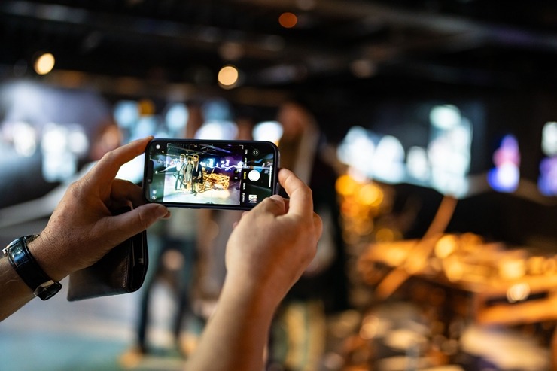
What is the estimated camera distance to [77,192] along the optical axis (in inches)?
30.8

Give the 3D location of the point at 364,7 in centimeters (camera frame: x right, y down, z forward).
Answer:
(46, -96, 298)

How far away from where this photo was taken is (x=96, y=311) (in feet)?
12.1

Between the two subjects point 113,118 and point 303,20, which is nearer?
point 303,20

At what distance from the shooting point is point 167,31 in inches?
147

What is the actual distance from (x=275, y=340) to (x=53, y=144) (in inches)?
136

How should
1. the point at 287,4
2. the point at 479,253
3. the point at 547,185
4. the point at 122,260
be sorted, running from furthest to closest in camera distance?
the point at 547,185, the point at 479,253, the point at 287,4, the point at 122,260

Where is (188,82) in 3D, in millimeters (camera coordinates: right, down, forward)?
(-970, -1112, 5992)

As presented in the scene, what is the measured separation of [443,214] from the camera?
6328 mm

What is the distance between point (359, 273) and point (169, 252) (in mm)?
1637

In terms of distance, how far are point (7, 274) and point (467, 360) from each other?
138 inches

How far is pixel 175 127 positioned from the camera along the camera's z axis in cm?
571

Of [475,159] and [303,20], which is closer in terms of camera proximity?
[303,20]

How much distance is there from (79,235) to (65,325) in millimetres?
2890

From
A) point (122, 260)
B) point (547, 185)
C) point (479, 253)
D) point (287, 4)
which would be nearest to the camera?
point (122, 260)

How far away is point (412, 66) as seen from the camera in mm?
4949

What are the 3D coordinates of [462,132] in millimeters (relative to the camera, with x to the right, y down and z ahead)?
(2023, -588, 6109)

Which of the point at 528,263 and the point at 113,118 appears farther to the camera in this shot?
the point at 113,118

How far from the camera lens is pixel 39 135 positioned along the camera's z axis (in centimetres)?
525

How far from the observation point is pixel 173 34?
3.76 metres

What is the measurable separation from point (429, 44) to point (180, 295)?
2.53m

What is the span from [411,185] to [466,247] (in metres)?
2.52

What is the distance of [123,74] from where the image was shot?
18.5 ft
